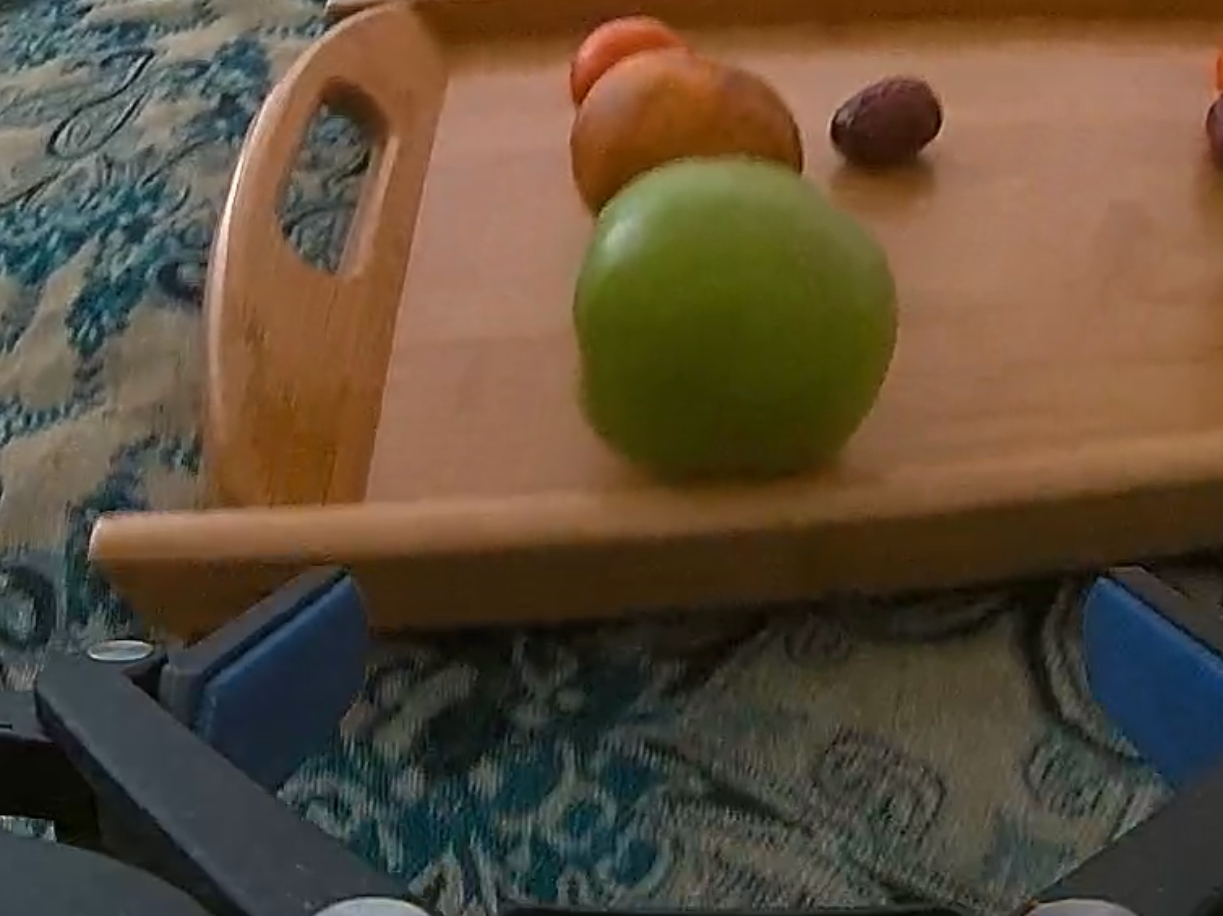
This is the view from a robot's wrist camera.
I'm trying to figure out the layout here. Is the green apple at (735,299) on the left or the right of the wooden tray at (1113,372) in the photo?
Left
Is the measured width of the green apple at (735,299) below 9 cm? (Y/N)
Y
